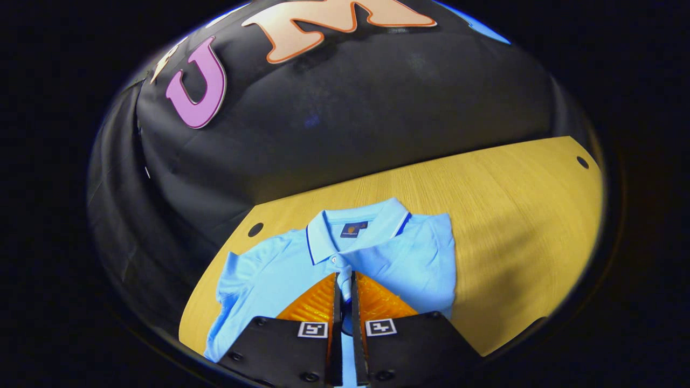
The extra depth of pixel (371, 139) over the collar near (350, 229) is 0.041 metres.
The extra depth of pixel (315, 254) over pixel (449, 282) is 0.126 metres.
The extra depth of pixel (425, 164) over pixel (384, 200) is 0.044 metres.
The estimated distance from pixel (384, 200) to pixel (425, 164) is 0.138 metres.
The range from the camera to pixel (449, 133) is 0.274 metres.
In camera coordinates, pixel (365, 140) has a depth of 0.319 metres.
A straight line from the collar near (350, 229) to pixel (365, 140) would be 0.193 metres long.
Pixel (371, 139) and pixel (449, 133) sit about 0.163 metres from each other.
